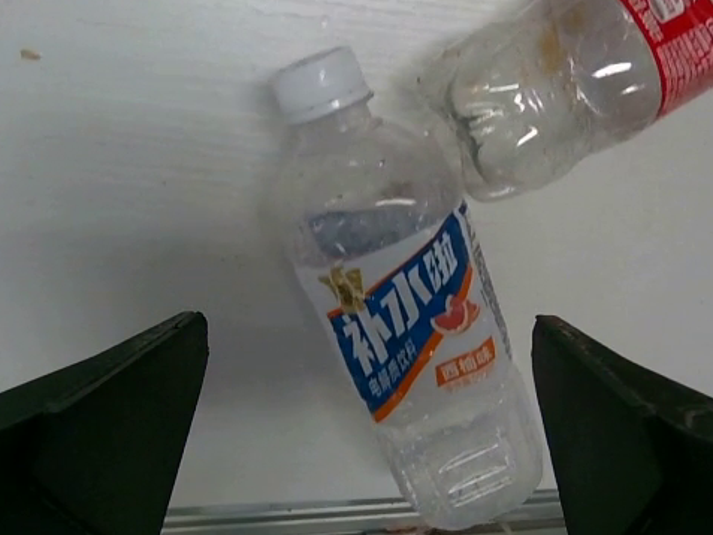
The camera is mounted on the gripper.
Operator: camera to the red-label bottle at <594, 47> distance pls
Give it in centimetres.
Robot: 19.3cm
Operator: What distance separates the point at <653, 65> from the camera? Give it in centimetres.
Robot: 19.0cm
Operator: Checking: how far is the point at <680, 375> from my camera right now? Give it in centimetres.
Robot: 31.2cm
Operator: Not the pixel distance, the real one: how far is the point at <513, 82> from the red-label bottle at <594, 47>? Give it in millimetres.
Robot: 31mm
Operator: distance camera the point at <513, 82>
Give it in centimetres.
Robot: 19.2cm
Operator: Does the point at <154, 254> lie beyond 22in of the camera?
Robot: no
